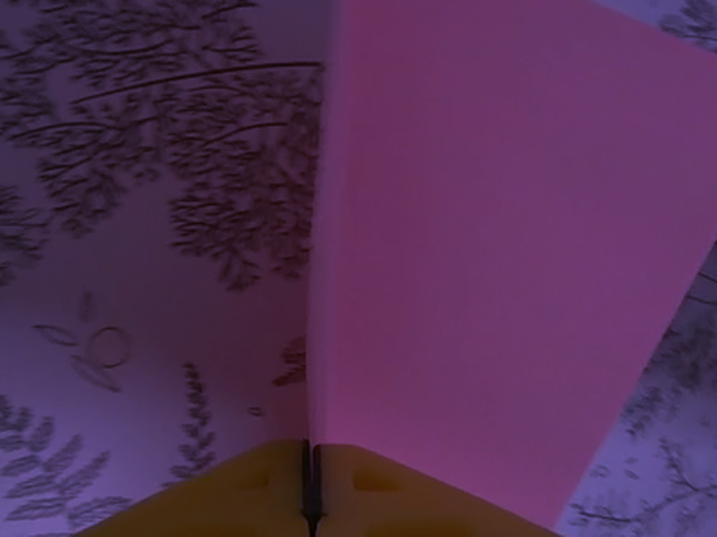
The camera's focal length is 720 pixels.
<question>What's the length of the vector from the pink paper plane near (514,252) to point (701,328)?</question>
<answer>Roughly 133 mm in a straight line.</answer>
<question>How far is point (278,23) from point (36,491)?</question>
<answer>I get 96 mm.</answer>
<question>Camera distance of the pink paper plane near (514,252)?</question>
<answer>Roughly 129 mm from the viewpoint.</answer>
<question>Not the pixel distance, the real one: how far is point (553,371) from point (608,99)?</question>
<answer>I'd say 51 mm.</answer>
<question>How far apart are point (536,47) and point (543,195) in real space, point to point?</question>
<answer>approx 25 mm</answer>
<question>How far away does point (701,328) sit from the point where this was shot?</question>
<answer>Depth: 234 mm.</answer>
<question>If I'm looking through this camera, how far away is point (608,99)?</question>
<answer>It's 123 mm away.</answer>
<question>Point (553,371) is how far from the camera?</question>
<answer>I'd estimate 140 mm.</answer>
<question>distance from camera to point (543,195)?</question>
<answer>That's 127 mm.</answer>
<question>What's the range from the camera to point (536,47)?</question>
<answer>Roughly 119 mm.</answer>
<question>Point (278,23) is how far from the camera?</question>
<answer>Looks like 136 mm.</answer>
